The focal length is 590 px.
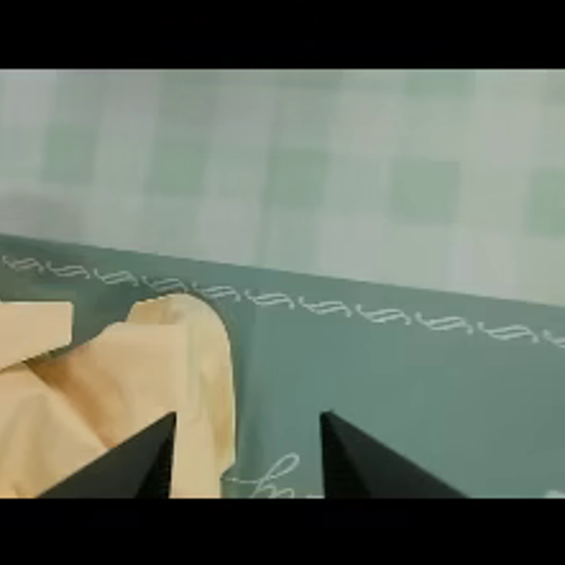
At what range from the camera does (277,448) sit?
361 mm

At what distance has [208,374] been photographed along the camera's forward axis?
0.354 meters

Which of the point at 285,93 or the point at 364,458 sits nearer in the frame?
the point at 364,458

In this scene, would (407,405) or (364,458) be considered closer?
(364,458)

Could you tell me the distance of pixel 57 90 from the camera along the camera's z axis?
41.6cm

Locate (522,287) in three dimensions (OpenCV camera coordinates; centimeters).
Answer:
(14.0, 0.3, 35.3)

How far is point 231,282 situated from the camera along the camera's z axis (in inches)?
14.93

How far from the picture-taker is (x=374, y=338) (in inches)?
14.18

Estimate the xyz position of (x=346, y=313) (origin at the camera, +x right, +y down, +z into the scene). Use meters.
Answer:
(0.039, 0.019, 0.365)

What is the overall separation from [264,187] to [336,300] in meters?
0.087

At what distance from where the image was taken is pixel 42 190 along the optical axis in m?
0.408

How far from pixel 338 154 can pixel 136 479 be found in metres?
0.282

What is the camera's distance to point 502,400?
0.344 metres

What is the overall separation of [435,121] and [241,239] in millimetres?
140

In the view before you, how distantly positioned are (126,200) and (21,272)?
9.1 centimetres

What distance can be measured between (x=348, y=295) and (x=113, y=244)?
0.163 m

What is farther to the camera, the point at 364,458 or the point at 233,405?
the point at 233,405

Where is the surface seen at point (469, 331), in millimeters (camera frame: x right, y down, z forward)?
(110, 29, 353)

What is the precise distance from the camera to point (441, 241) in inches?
14.31

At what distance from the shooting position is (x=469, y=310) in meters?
0.354

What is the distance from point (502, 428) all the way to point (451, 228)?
12.1 centimetres
